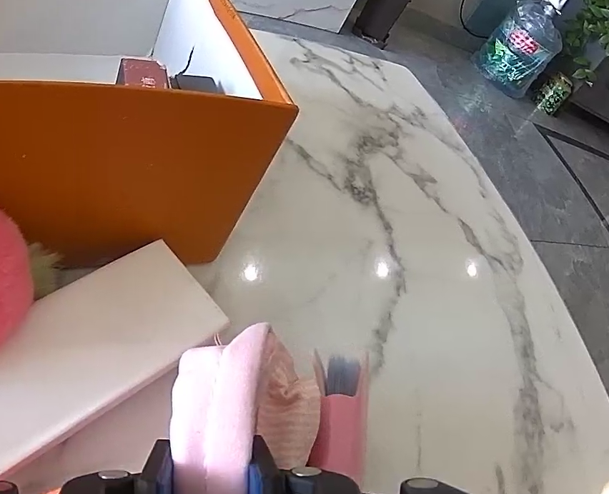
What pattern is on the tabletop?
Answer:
Grey marble-like veins
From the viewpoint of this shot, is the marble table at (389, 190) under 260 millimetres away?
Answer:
No.
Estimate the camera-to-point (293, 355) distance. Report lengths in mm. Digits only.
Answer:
297
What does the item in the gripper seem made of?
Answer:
Soft fabric
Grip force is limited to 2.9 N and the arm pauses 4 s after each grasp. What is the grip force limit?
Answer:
2.9 N
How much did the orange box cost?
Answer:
Can't tell from the photo
